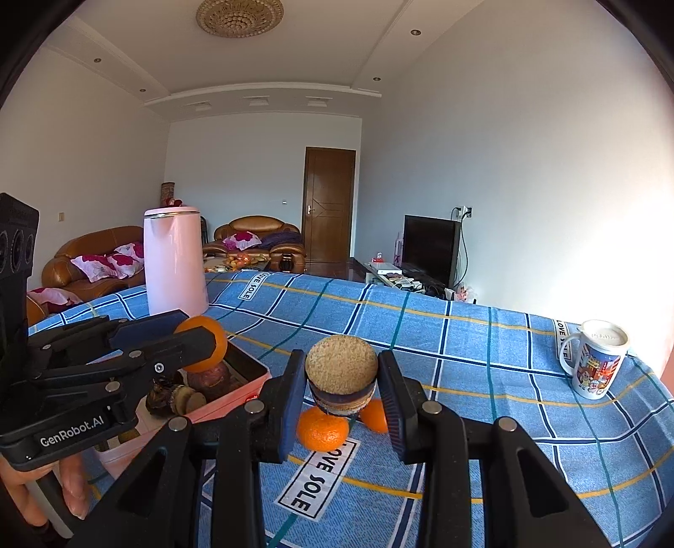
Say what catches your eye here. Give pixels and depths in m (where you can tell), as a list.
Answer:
- printed mug (596, 365)
- dark band (343, 399)
- blue checked tablecloth (485, 380): 0.303 m
- brownish fruit (209, 375)
- box (236, 386)

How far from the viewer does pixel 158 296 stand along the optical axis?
1.338 feet

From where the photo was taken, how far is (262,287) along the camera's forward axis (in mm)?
523

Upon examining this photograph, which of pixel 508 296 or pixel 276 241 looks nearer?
pixel 508 296

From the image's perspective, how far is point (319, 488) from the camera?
162 millimetres

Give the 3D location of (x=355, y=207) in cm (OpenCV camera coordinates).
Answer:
(27.1, -147.1, 443.7)

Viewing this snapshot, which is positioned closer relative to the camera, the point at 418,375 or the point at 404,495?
the point at 404,495

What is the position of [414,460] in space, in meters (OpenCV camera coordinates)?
(0.023, 0.052, 0.065)

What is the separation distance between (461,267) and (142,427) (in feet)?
5.925

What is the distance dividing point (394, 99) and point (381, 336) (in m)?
3.320

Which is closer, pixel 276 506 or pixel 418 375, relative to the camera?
pixel 276 506

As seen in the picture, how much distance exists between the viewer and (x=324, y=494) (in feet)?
0.514

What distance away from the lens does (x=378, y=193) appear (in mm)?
3350

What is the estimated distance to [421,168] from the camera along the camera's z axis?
2155 millimetres

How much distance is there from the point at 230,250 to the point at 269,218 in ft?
2.986

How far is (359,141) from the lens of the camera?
4057 millimetres

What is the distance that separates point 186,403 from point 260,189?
14.131 feet

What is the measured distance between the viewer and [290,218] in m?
4.210
